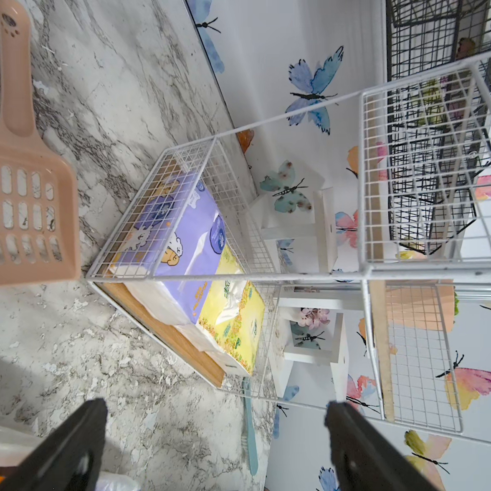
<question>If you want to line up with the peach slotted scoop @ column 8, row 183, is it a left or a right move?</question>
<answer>Left.</answer>
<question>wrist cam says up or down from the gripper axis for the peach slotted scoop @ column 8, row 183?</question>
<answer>Up.</answer>
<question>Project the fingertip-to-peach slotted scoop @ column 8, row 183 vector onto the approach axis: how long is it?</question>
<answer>5.9 in.</answer>
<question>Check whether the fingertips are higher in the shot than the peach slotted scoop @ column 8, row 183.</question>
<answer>No.</answer>
